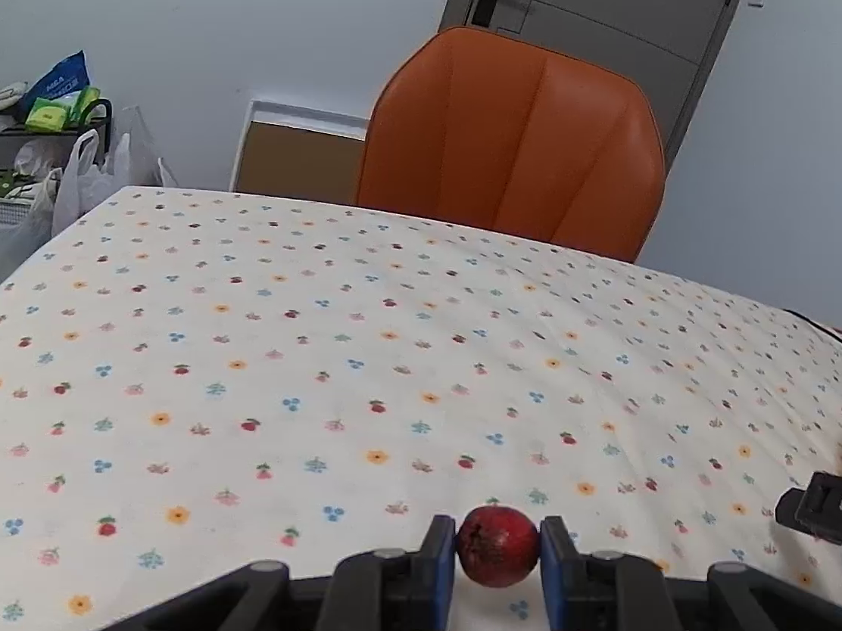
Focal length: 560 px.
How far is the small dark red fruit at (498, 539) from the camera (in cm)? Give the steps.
Real size ≈ 2.3 cm
Edges: (498, 505), (498, 588)
Size in the image = 588 - 505 = 83 px
Depth = focal length * real size / size in the image = 560 * 2.3 / 83 = 15.5 cm
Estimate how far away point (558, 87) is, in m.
0.85
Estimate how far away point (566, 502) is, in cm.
23.1
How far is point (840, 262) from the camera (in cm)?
109.2
